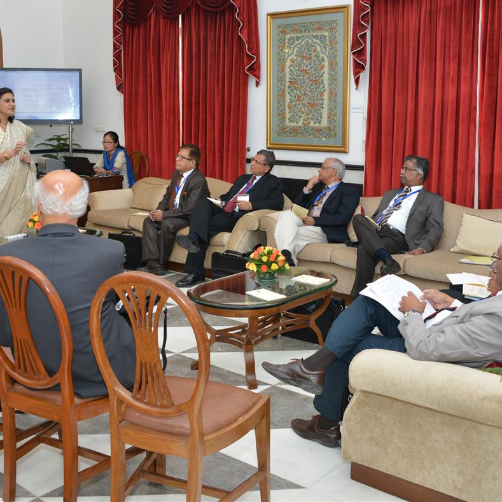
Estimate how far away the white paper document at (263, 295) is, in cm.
400.4
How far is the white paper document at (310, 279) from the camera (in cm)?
432.8
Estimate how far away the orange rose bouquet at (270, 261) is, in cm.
429.3
